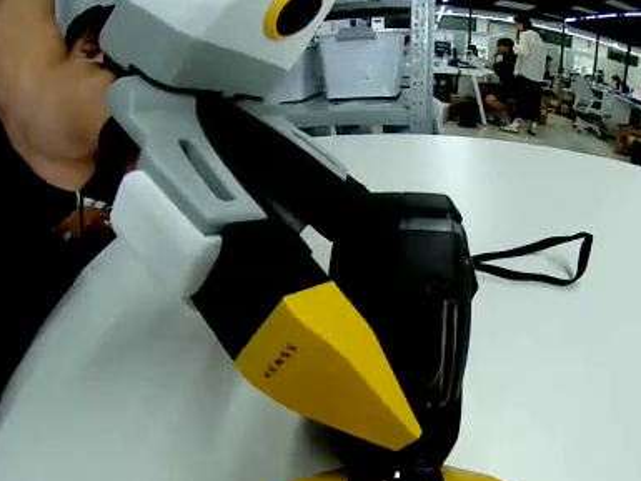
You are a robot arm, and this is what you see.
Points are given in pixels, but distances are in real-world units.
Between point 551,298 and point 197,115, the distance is 211 millimetres.
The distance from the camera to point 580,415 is 110 millimetres.
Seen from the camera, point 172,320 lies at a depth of 213 millimetres.
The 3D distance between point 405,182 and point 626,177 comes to 354 millimetres.
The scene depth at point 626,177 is 369 millimetres.
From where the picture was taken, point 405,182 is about 359 millimetres away.
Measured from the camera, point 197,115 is 118 millimetres away.
